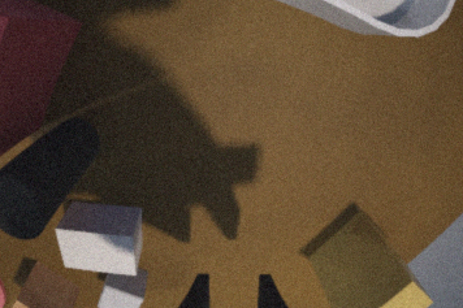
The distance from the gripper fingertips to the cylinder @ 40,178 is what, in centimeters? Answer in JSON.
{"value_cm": 9.2}

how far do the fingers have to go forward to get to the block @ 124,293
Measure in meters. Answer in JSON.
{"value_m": 0.021}

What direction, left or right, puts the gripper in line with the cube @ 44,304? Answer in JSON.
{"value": "left"}

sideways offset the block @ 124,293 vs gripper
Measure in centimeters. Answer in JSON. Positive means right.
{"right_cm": -6.2}

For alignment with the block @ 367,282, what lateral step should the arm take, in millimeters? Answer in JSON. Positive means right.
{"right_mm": 70}

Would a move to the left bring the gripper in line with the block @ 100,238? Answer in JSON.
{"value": true}

